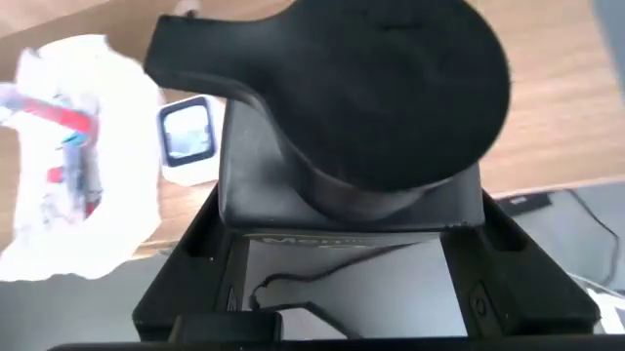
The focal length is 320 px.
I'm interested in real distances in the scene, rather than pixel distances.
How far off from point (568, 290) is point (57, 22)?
0.840 m

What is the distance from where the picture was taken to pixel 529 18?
0.445m

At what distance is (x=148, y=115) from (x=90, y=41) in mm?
128

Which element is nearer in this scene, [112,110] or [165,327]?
[165,327]

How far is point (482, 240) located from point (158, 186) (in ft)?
1.746

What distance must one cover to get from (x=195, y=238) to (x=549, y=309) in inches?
3.40

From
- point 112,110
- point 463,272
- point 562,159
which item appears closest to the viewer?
point 463,272

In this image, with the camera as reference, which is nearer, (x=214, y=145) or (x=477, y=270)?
(x=477, y=270)

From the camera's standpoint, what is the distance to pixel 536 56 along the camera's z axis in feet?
1.424

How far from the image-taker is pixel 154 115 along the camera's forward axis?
52.6cm

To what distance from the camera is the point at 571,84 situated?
0.418 meters

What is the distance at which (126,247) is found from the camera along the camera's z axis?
1.579ft

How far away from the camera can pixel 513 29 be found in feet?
1.467

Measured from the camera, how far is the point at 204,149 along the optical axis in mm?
451

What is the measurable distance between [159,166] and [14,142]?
34.3 centimetres

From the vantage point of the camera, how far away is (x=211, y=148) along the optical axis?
1.478 ft

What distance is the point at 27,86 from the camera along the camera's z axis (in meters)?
0.453

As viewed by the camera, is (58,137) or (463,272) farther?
(58,137)

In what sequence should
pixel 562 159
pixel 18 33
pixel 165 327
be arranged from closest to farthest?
pixel 165 327
pixel 562 159
pixel 18 33

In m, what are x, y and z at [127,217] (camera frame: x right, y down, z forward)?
(-0.277, 0.069, 0.474)

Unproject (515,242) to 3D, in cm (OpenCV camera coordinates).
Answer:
(5.5, 1.9, 8.6)

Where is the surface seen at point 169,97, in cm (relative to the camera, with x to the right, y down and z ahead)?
(-24.3, -12.5, 53.9)

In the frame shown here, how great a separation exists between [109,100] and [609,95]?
70.9cm
